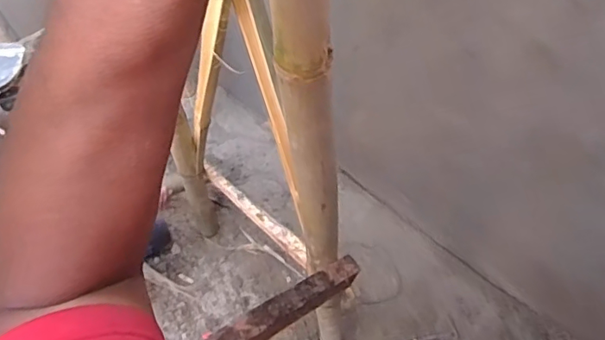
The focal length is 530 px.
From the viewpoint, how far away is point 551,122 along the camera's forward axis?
125.0 centimetres

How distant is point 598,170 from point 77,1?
128.7 centimetres

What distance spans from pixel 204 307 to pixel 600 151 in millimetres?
1114

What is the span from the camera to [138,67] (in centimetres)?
21.7

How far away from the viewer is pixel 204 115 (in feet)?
3.361

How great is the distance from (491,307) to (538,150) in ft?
1.731

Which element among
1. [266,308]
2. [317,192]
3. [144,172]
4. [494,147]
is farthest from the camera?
[494,147]

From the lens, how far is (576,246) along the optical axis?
1408 mm

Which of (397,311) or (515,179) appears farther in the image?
(397,311)

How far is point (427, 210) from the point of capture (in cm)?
161.3

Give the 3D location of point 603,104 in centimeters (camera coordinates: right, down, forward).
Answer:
(60.8, -13.7, 114.1)

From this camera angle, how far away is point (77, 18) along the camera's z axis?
0.206m

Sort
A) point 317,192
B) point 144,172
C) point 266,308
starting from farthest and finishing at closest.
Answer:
point 266,308, point 317,192, point 144,172

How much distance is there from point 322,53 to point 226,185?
916 millimetres

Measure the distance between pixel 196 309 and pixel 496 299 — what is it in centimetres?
86.4

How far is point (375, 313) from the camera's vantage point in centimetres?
160.6

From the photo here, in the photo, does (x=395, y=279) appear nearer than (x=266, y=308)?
No

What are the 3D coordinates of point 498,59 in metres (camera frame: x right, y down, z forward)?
(0.424, -0.246, 1.196)

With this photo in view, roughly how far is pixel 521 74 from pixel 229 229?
3.171 ft

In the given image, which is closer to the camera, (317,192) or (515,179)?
(317,192)

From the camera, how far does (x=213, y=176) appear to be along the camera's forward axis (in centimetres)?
138.7

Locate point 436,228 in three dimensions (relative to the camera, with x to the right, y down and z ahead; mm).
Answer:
(383, 165, 1628)

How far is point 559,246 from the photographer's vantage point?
56.56 inches
